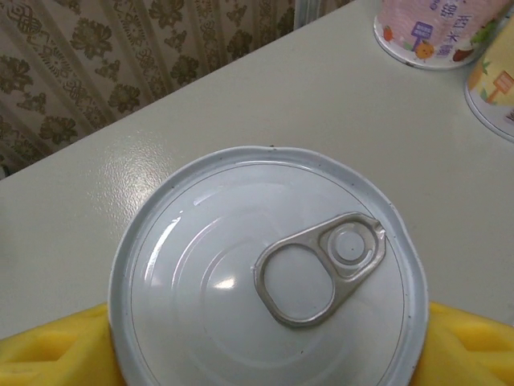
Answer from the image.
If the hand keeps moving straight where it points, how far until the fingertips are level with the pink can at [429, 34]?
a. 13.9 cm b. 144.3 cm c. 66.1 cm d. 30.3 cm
a
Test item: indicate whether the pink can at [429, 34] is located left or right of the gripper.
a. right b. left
a
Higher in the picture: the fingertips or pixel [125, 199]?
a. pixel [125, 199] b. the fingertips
a
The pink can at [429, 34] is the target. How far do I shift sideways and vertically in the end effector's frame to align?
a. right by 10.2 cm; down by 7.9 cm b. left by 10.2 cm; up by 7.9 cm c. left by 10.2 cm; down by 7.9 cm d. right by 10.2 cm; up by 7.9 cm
d
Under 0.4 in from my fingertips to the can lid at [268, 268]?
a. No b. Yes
a
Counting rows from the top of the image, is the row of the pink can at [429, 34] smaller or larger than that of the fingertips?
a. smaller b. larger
a
